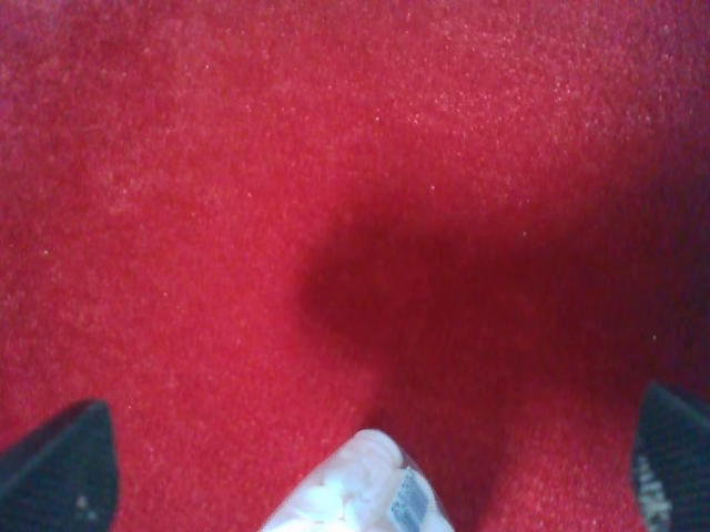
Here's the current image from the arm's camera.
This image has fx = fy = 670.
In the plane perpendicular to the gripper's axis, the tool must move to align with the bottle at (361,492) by 0.3 cm left and 0.7 cm down.
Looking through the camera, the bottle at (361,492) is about 12.0 cm away.
